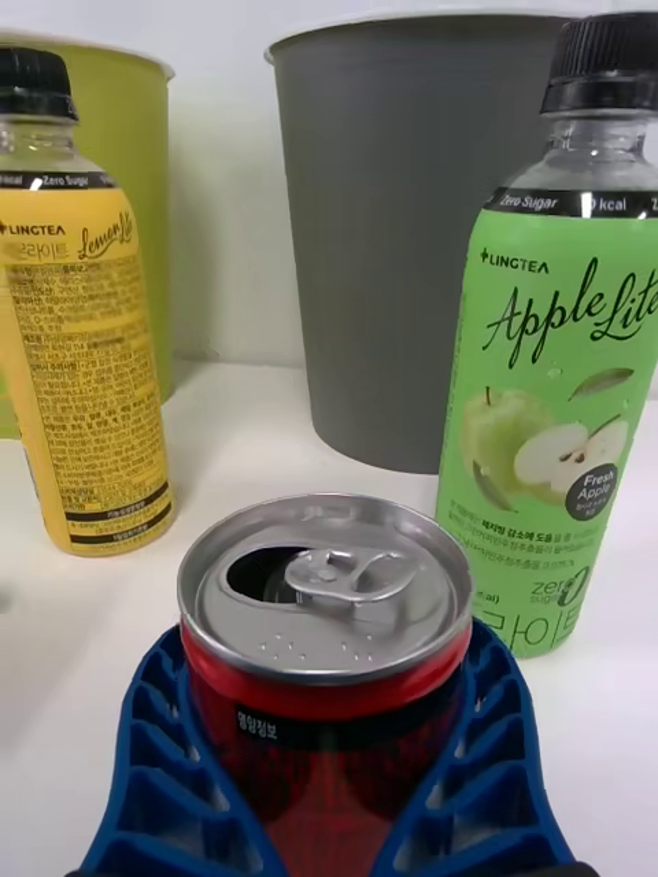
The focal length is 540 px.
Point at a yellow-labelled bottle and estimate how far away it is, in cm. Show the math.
Location: (76, 354)
Endpoints: (36, 50), (103, 556)
Size in pixels = sqrt((103 - 36)^2 + (556 - 50)^2) = 510 px
Physical size ≈ 20.6 cm
Distance from the camera = focal length * physical size / size in pixels = 540 * 20.6 / 510 = 21.8 cm
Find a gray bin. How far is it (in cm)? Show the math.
Location: (390, 159)
Endpoints: (417, 19), (417, 472)
Size in pixels = 472 - 19 = 453 px
Physical size ≈ 22.5 cm
Distance from the camera = focal length * physical size / size in pixels = 540 * 22.5 / 453 = 26.8 cm
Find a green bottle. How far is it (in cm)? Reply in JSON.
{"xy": [555, 351], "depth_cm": 15.2}
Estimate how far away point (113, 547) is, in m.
0.258
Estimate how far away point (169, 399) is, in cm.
43.8
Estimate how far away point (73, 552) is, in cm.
25.9
